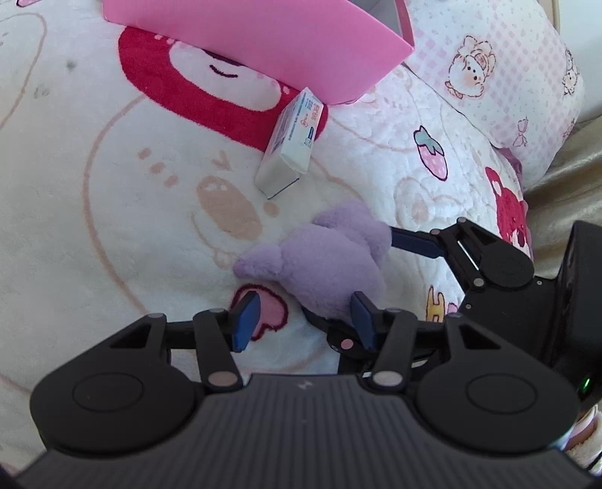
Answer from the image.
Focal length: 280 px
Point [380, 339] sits 10.1 centimetres from the camera.
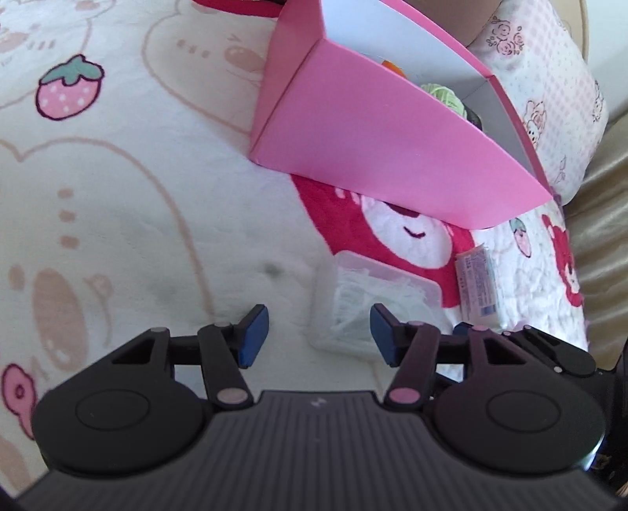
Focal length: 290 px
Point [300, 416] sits 5.4 centimetres from the camera.
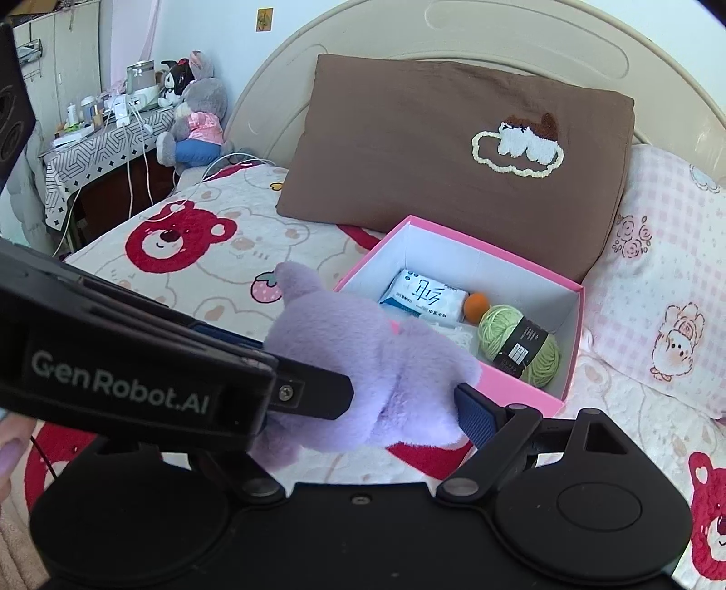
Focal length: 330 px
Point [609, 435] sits 6.8 centimetres from the camera.
